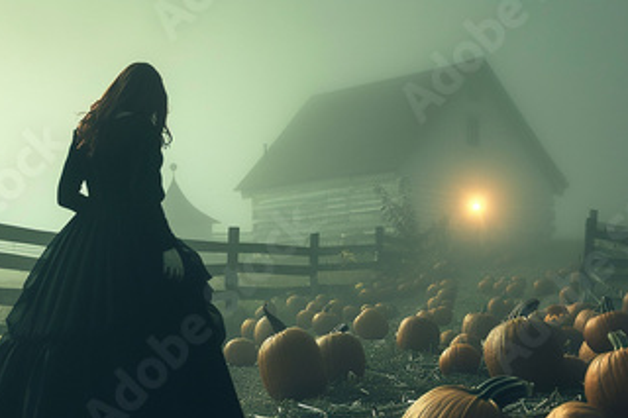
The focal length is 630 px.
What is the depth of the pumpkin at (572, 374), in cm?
512.9
